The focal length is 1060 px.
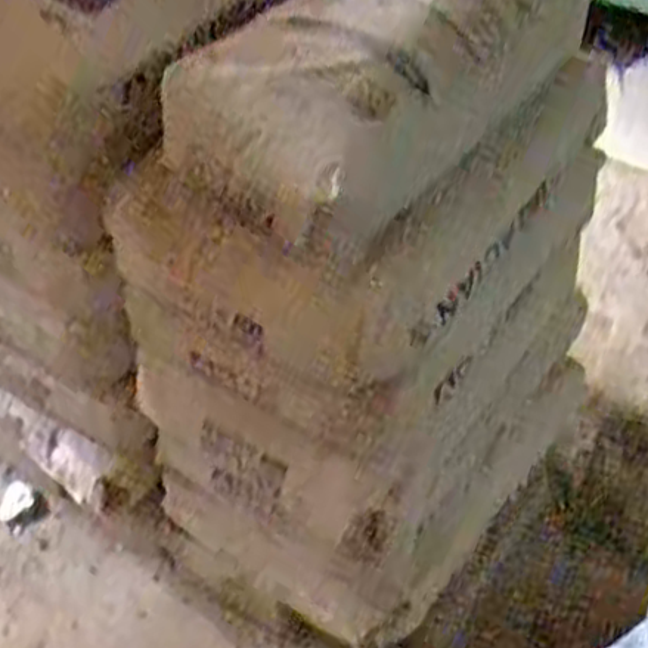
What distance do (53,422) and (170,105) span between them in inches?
22.67

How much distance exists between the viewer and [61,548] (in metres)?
1.61

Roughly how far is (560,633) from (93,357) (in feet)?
2.45

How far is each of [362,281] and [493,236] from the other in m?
0.29

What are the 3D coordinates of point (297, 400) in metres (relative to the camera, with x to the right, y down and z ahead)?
(-0.031, 0.090, 1.240)

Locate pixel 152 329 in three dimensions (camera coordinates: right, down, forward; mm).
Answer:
(-200, 8, 1250)

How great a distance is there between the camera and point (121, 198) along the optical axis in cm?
117.9

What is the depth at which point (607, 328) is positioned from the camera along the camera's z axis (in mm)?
1735

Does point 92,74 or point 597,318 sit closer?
point 92,74

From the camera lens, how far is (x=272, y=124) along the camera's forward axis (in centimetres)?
108.6

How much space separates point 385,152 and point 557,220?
364 millimetres

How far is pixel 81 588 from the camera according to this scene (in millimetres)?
1569

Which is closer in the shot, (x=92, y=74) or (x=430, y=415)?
(x=92, y=74)

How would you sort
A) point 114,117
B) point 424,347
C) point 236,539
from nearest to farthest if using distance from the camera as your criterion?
point 114,117, point 424,347, point 236,539

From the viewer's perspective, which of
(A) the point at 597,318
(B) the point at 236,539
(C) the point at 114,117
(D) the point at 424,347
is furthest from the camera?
(A) the point at 597,318

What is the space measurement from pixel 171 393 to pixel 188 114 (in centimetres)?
35.1

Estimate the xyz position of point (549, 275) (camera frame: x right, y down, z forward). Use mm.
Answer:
(317, -68, 1493)

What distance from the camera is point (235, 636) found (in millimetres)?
1466

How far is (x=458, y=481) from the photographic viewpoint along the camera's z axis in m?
1.43

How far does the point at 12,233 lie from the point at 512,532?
77.7cm

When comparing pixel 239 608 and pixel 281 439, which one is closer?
pixel 281 439

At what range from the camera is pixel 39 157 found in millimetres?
1219

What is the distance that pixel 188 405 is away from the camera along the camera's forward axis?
1.29m
